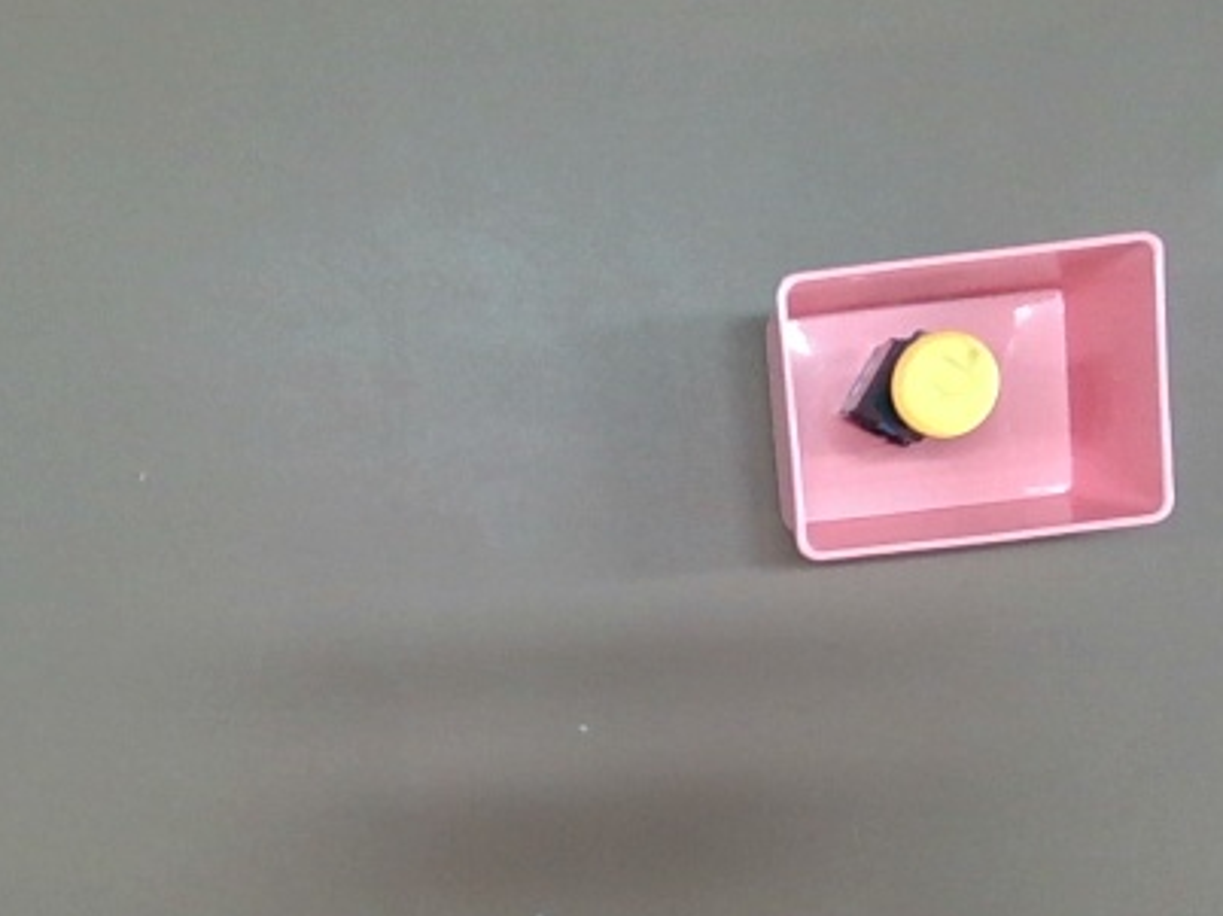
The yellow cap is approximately four centimetres in width.
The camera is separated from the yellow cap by forty-four centimetres.
